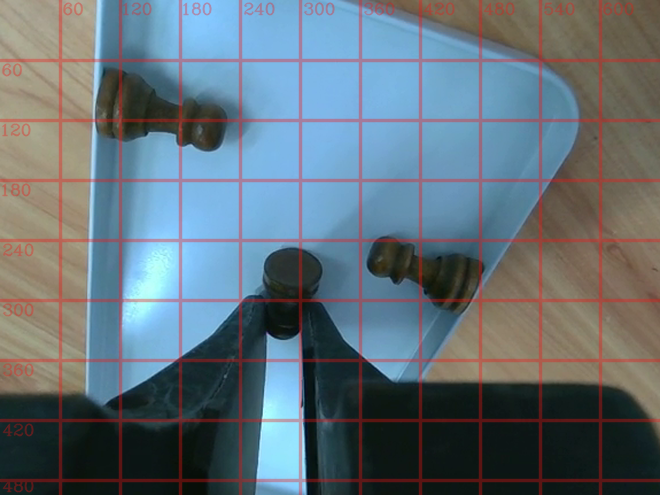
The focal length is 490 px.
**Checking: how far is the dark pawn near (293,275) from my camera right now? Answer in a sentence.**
Judging by eye, the dark pawn near (293,275) is 13.1 centimetres from the camera.

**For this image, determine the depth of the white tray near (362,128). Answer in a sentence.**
The camera sees the white tray near (362,128) at a depth of 11.5 centimetres.

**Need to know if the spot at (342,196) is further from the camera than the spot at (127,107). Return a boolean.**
True

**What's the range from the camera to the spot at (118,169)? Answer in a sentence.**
Seen from the camera, the spot at (118,169) lies at a depth of 12.4 centimetres.

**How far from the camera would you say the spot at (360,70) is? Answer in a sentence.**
The depth of the spot at (360,70) is 10.7 centimetres.

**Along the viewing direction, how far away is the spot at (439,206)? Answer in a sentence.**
The z-distance from the camera to the spot at (439,206) is 12.6 centimetres.

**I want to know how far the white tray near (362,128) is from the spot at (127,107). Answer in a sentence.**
The estimated distance from the spot at (127,107) to the white tray near (362,128) is 5.2 centimetres.

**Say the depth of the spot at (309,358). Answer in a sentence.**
The camera's distance to the spot at (309,358) comes out to 9.7 centimetres.

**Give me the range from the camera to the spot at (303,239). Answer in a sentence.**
Judging by eye, the spot at (303,239) is 13.5 centimetres from the camera.

